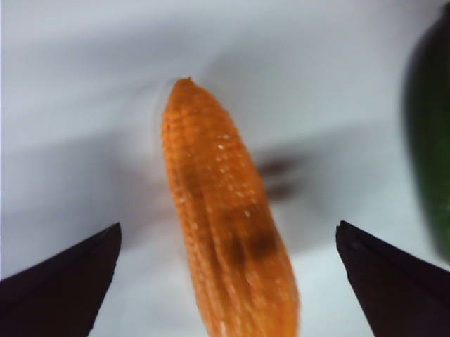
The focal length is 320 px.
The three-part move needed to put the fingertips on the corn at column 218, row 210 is 0.5 cm to the left, 1.1 cm up and 0.1 cm back.
